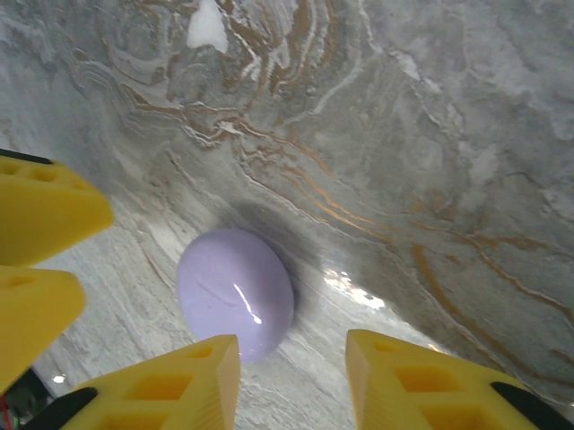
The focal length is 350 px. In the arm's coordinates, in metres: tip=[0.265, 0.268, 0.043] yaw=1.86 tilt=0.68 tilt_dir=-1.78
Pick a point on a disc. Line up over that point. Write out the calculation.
Disc: at (235, 290)
Where the gripper would land: (339, 312)
Gap right in the picture ≈ -0.027 m
Gap up in the picture ≈ 0.009 m
Picture right, in the arm's axes = (cos(yaw), sin(yaw)) = (cos(1.86), sin(1.86)) = (-0.285, 0.958)
Picture up, in the arm's axes = (-sin(yaw), cos(yaw)) = (-0.958, -0.285)
Move = gap right × picture right + gap up × picture up = -0.027 × (-0.285, 0.958) + 0.009 × (-0.958, -0.285) = (-0.001, -0.028) m
Target = tip + move = (0.265, 0.268) + (-0.001, -0.028) = (0.264, 0.240) m
Distance to move = √((-0.001)² + (-0.028)²) = 0.028 m
Lined up before the move (within 0.02 m)? 0.028 ≥ 0.02, so no
